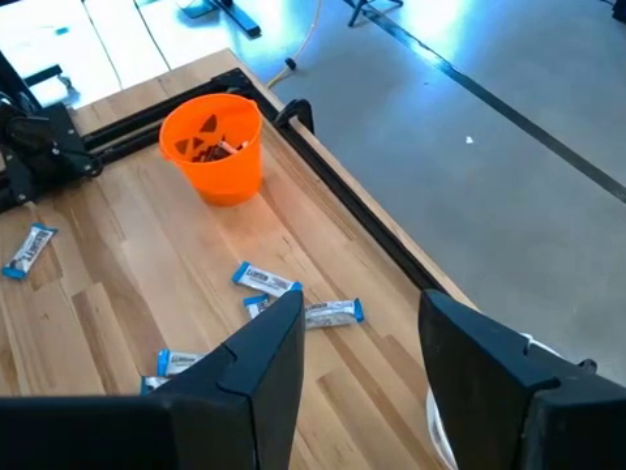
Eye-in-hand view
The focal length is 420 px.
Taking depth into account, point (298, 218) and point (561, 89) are 2.02 m apart.
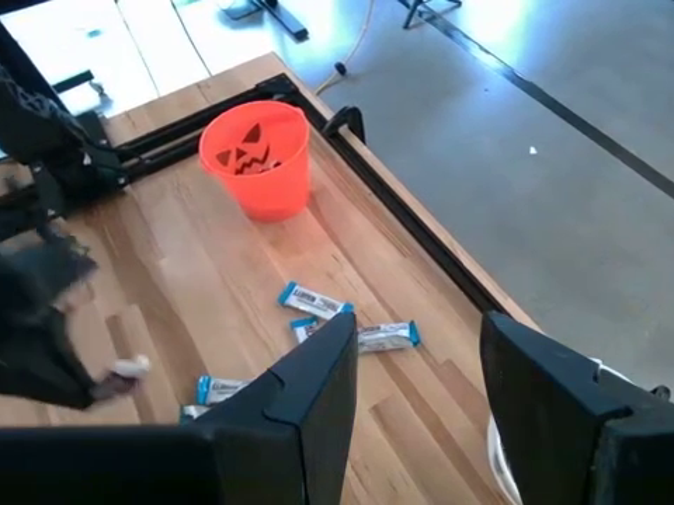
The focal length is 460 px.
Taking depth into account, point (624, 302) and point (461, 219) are 0.63 m apart.
